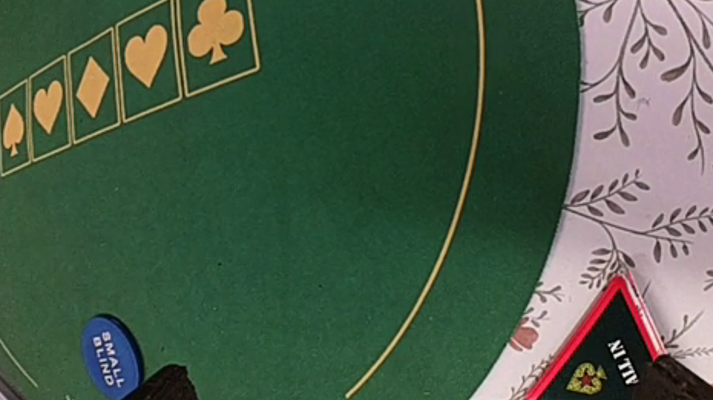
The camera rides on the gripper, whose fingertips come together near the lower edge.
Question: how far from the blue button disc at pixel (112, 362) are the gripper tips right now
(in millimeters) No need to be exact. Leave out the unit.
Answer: 219

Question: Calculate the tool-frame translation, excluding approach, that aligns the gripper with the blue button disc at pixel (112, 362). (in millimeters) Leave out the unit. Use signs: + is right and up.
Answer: (-158, -120)

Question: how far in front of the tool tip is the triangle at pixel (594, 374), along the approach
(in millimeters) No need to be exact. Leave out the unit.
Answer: 50

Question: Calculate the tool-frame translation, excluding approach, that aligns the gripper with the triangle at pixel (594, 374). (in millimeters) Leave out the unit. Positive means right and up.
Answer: (+64, -62)

